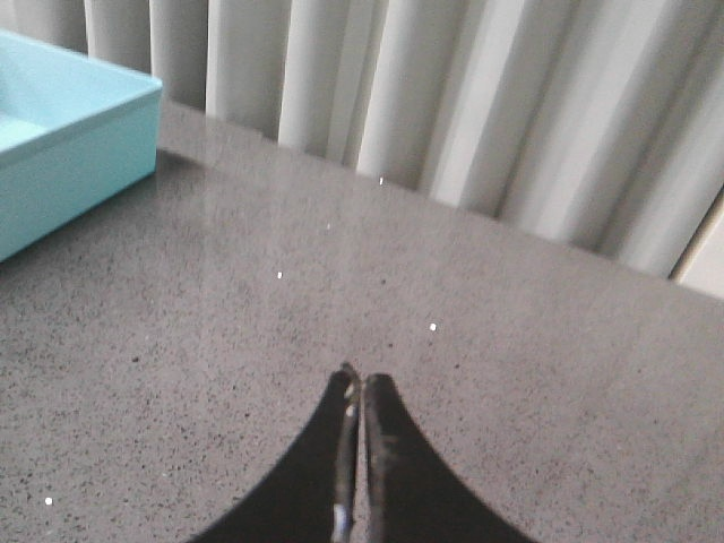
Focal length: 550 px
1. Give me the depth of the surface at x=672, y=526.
approx. 15.1 inches
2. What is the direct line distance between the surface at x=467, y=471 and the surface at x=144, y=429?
approx. 8.8 inches
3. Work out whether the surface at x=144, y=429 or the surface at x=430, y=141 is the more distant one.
the surface at x=430, y=141
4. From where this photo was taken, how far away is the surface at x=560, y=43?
approx. 24.5 inches
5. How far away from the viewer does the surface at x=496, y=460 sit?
approx. 15.9 inches
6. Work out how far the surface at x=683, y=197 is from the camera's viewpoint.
approx. 24.6 inches
